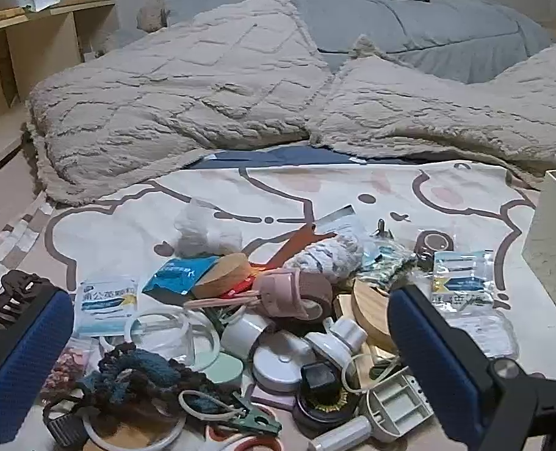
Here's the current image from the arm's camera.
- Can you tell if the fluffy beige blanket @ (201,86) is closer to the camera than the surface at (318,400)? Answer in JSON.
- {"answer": false}
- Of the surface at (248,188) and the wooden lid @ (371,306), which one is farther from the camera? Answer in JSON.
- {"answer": "surface at (248,188)"}
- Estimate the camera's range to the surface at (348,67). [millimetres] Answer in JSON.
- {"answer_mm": 820}
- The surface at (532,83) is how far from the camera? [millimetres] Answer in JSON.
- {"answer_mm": 641}
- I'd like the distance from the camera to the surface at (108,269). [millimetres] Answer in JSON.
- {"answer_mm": 387}
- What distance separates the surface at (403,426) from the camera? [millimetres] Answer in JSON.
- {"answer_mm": 250}
